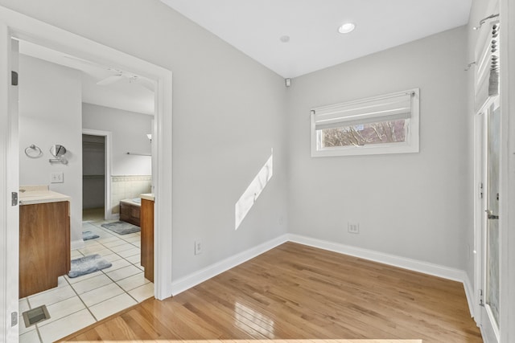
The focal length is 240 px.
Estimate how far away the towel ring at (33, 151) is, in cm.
318.4
